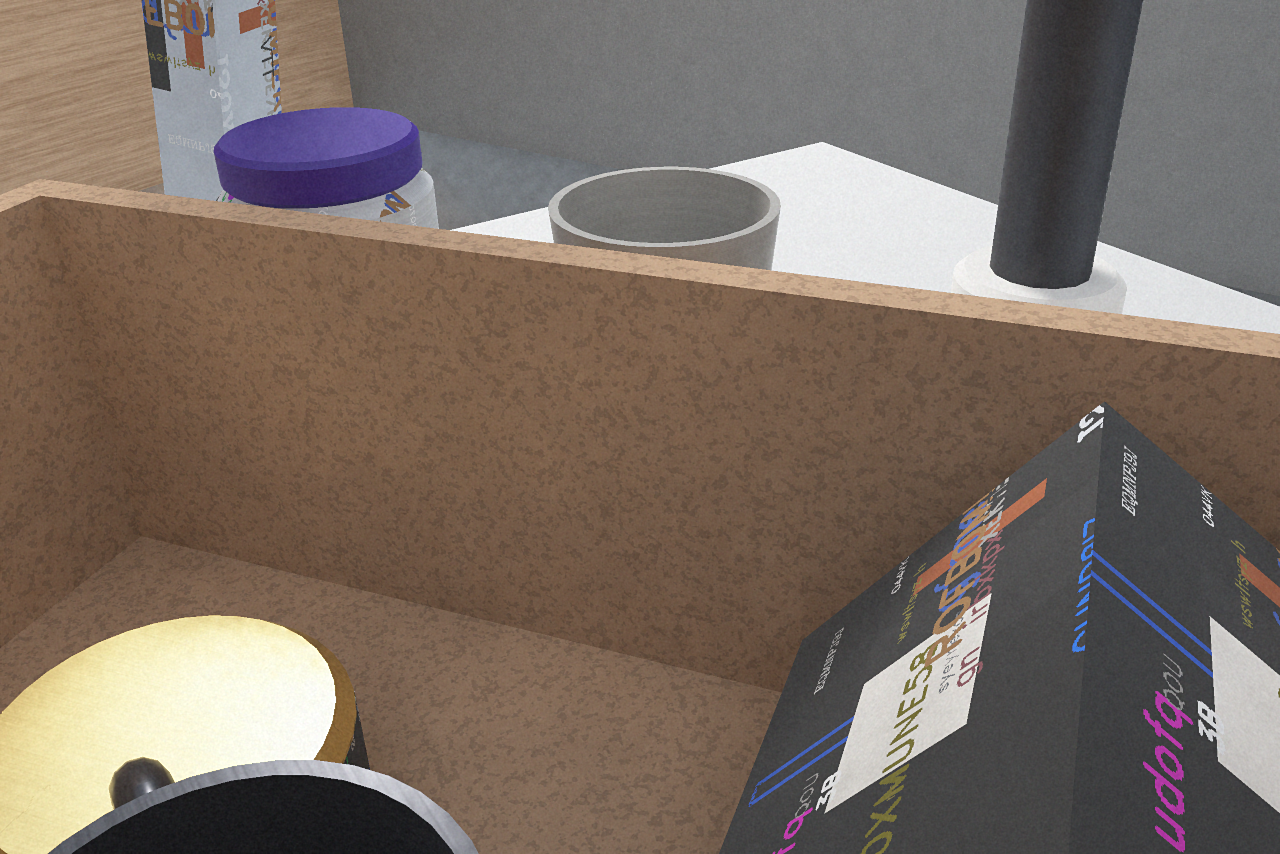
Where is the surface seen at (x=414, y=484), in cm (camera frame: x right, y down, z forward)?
(-6.3, 1.6, 32.5)

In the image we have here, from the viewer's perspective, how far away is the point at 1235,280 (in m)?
2.693

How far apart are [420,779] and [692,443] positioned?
108 millimetres

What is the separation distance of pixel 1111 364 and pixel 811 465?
0.071 m

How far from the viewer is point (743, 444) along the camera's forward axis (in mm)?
279

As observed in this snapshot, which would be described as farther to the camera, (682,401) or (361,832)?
(682,401)

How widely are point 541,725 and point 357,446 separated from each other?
0.093m

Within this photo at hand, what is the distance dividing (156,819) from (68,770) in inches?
3.69

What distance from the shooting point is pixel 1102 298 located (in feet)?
1.486

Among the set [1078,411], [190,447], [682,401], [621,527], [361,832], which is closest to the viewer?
[361,832]

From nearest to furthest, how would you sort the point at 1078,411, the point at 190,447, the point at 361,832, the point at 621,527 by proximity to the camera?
the point at 361,832 → the point at 1078,411 → the point at 621,527 → the point at 190,447

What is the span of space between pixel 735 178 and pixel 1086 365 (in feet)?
0.510

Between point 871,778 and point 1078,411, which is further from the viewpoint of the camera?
point 1078,411

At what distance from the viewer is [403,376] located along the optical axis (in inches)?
12.09

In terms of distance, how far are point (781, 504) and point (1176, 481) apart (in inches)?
3.80

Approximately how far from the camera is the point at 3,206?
31.6cm

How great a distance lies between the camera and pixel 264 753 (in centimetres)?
25.2

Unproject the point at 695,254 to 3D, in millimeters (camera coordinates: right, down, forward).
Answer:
(15, -47, 319)

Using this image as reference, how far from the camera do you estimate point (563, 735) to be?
302mm

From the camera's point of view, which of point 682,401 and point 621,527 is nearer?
point 682,401

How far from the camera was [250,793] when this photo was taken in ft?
0.577

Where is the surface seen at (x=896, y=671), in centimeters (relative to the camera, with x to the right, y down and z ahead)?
(4.6, 4.4, 20.8)

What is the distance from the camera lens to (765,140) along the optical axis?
3.224 m
